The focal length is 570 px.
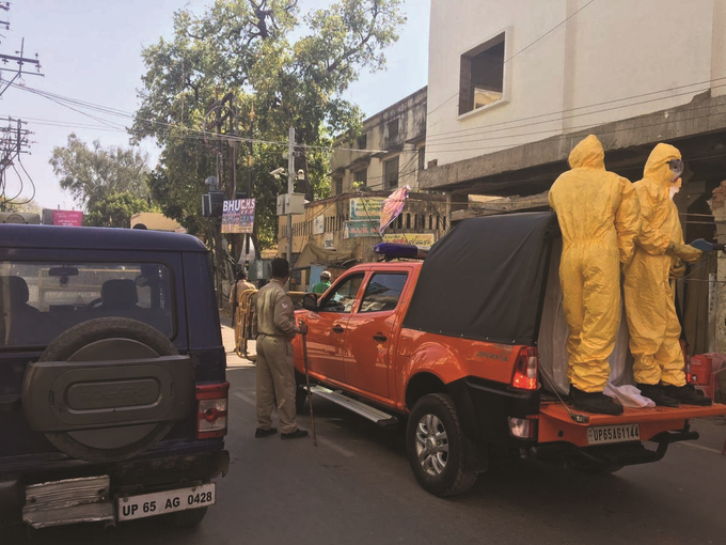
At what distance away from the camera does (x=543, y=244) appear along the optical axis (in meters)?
3.81

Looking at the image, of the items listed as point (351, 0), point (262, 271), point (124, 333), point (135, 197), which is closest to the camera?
point (124, 333)

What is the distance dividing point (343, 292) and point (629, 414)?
3.43 m

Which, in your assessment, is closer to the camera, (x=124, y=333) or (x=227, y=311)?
(x=124, y=333)

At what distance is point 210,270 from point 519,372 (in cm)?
201

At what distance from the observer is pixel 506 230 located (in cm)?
415

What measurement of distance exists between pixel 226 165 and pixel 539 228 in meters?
20.7

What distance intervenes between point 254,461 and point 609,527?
2.88m

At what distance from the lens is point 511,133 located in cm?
1130

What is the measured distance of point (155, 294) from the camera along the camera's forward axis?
3.23 meters

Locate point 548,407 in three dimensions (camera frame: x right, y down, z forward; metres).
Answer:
(1.20, 0.88, 3.70)

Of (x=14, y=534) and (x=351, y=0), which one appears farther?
(x=351, y=0)

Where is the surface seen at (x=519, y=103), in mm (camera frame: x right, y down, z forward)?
(3096, -3350, 11258)

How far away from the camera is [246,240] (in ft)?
61.2

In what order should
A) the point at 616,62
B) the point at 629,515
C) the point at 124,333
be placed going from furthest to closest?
the point at 616,62 → the point at 629,515 → the point at 124,333

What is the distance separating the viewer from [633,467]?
5199 mm

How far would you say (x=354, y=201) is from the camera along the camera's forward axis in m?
16.9

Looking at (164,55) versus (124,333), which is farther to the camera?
(164,55)

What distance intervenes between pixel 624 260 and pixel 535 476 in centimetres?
207

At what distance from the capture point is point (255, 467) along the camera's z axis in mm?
4855

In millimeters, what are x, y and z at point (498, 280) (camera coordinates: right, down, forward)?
(958, 57, 4035)

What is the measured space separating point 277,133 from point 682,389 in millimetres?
20573

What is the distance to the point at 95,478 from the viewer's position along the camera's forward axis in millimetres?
2828
